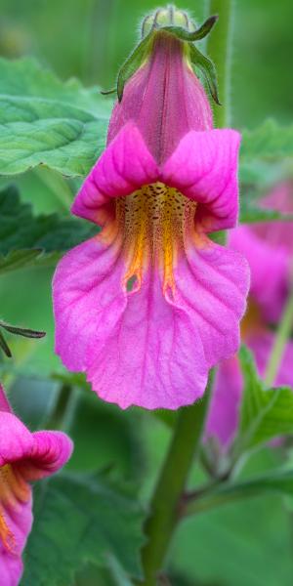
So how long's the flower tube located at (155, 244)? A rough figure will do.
Roughly 6 centimetres at its longest.
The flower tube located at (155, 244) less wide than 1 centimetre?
No
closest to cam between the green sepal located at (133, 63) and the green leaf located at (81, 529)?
Should be the green sepal.
